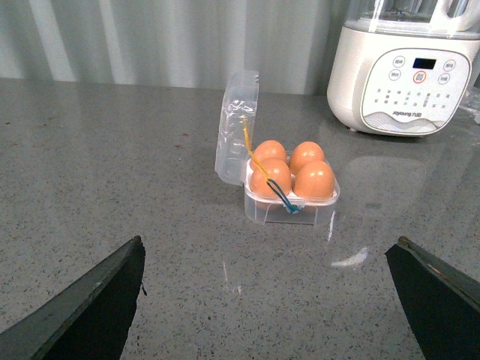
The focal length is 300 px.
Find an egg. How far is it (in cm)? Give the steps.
Pixel: (313, 184)
Edges: (295, 180), (334, 180)
Apparent size = 334 − 295 = 39 px
Actual size ≈ 3.9 cm
Distance = focal length × actual size ÷ apparent size = 300 × 3.9 ÷ 39 = 30.0 cm
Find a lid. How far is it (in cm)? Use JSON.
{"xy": [238, 104], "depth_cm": 26.0}
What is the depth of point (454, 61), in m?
0.441
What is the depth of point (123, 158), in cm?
42.5
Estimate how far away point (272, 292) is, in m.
0.247
